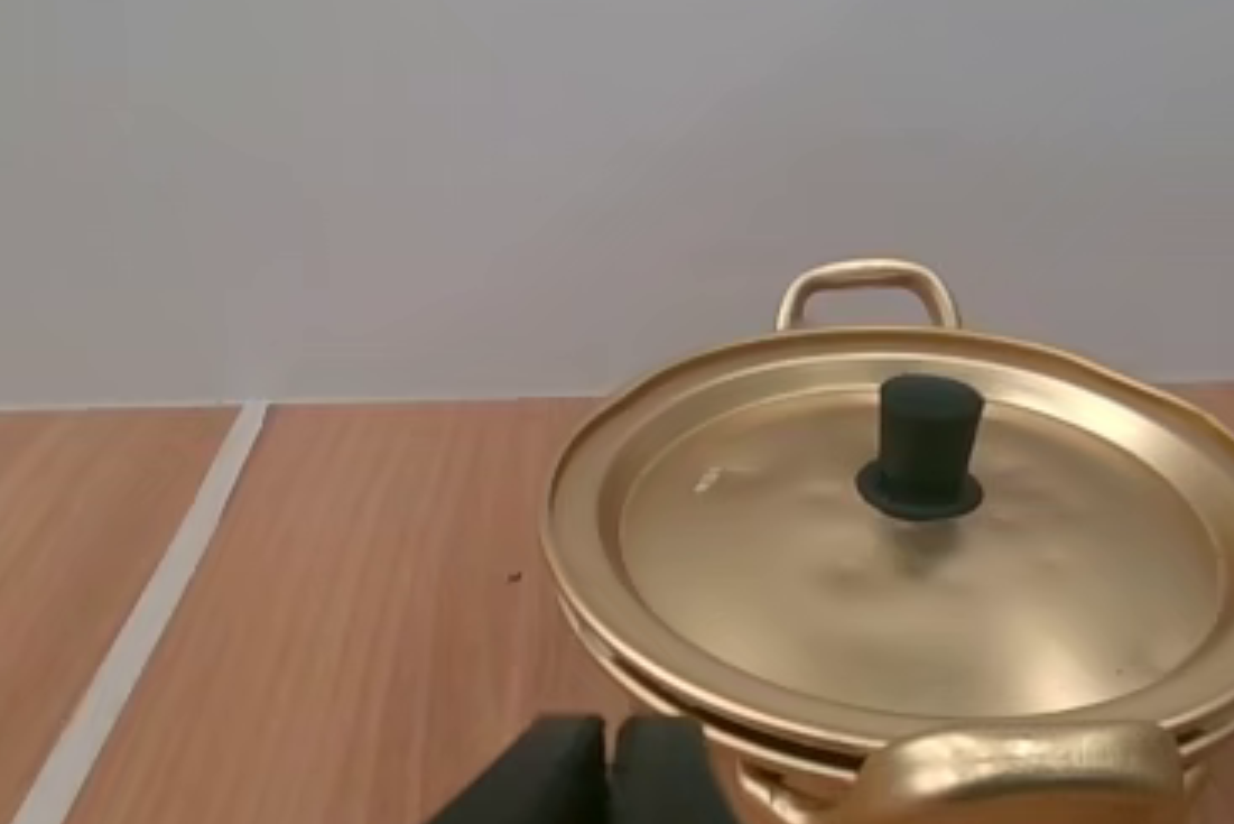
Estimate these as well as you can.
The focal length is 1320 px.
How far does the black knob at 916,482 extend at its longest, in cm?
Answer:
Measured along its longest side, the black knob at 916,482 is about 3.2 cm.
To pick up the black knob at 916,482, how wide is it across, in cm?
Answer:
The real-world width of the black knob at 916,482 is close to 2.0 cm.
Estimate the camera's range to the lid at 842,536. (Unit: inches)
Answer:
In this image, the depth of the lid at 842,536 is roughly 11.1 in.
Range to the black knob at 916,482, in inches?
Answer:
The z-distance from the camera to the black knob at 916,482 is 11.3 in.
